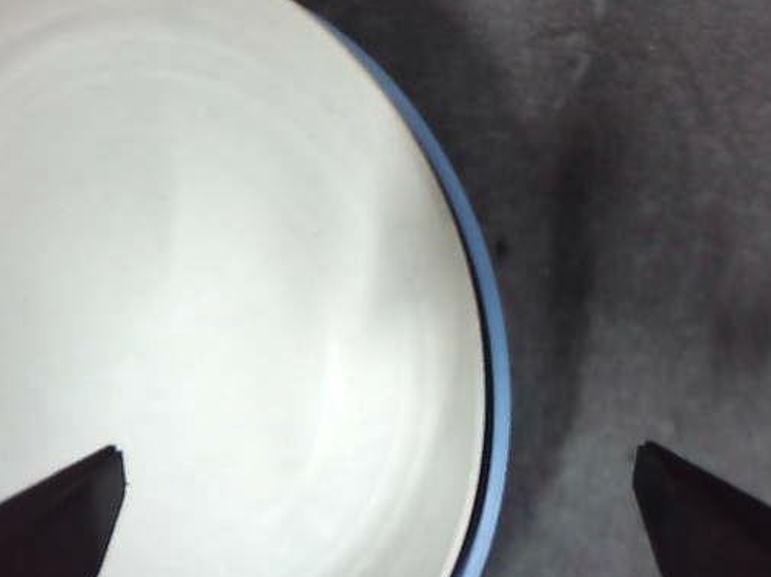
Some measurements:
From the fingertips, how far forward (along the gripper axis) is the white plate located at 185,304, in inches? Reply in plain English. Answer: In the gripper's forward direction, the gap from the tips to the white plate located at 185,304 measures 3.1 inches.
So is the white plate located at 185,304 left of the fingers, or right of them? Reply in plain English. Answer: Relative to the end effector, the white plate located at 185,304 falls on the left.
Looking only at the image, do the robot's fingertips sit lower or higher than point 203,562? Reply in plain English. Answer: The robot's fingertips are higher in the image.
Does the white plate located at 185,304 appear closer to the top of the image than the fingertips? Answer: Yes.
